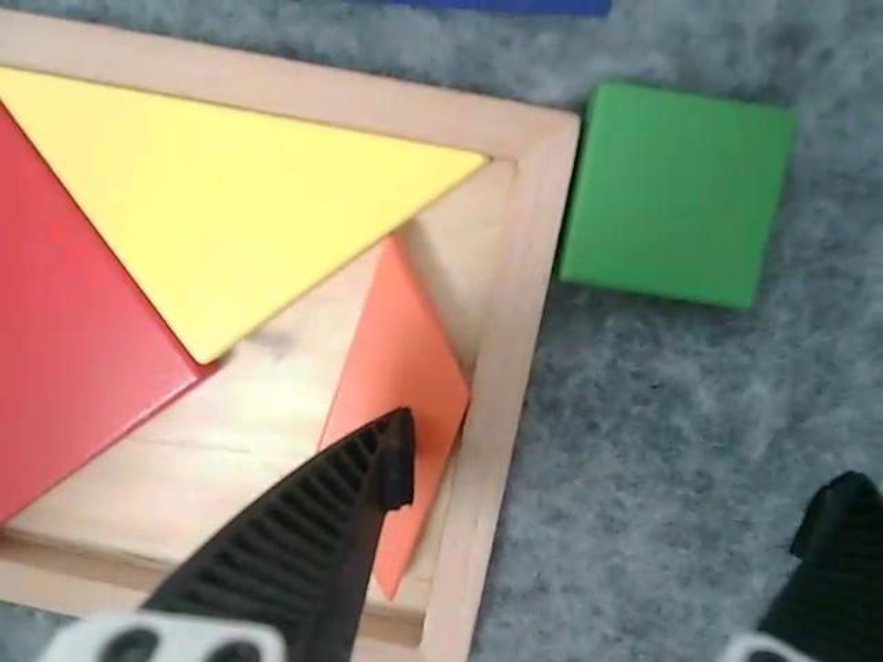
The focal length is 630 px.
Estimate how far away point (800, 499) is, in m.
0.129
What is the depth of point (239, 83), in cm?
12.3
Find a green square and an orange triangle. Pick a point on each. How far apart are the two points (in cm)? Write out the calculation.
Green square: at (676, 193), depth ≈ 11.3 cm
Orange triangle: at (407, 364), depth ≈ 13.5 cm
Difference across the image ≈ 5.9 cm
Depth difference = 13.5 − 11.3 = 2.2 cm
Total distance = √(difference across the image² + depth difference²) = √(5.9² + 2.2²) = 6.3 cm
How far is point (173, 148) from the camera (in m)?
0.128
